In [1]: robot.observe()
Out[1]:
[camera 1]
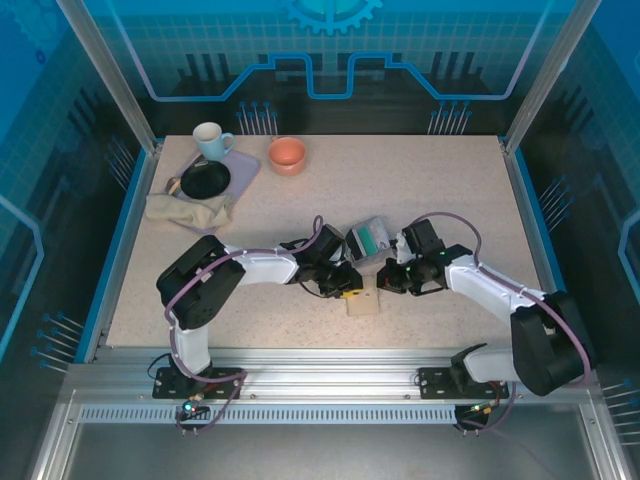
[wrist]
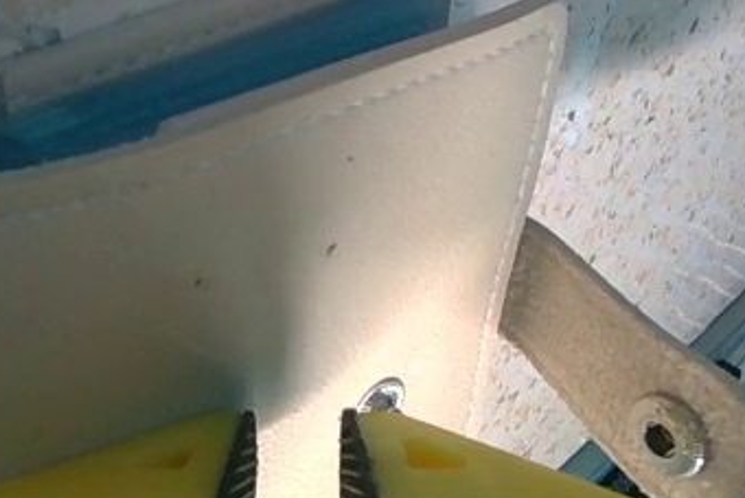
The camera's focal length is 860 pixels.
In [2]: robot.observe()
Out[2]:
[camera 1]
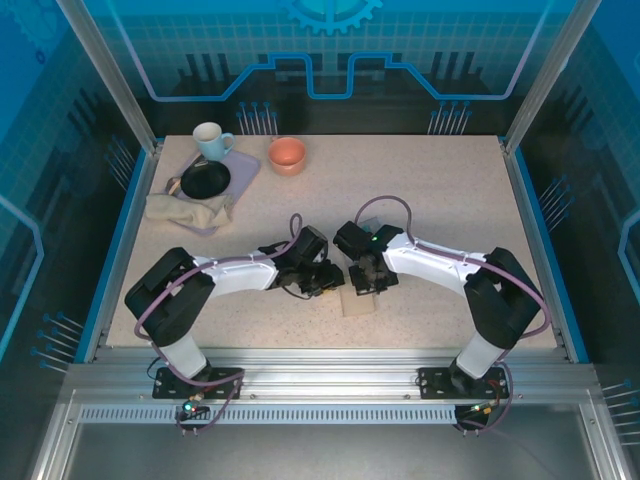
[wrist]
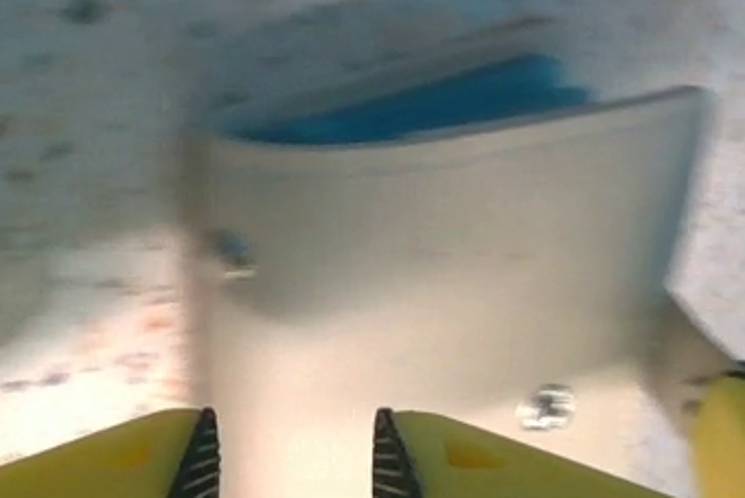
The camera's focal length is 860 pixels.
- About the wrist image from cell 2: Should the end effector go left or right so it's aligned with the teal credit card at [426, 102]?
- right
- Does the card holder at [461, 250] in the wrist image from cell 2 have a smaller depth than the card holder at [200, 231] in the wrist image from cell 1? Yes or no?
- no
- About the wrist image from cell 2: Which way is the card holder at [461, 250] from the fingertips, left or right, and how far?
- 2 cm right
